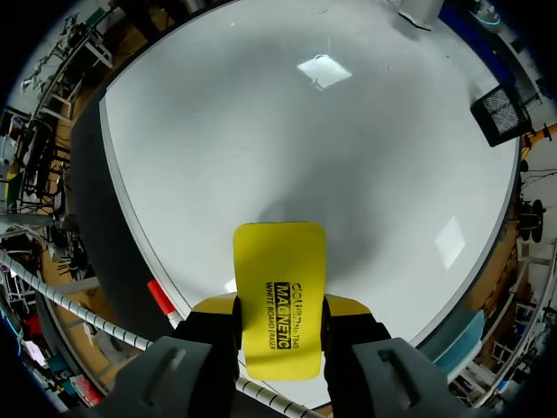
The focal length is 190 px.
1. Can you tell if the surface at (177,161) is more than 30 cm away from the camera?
no
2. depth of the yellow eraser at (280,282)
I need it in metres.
Somewhere near 0.090 m.
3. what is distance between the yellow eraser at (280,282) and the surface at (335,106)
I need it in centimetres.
The distance is about 15.5 cm.
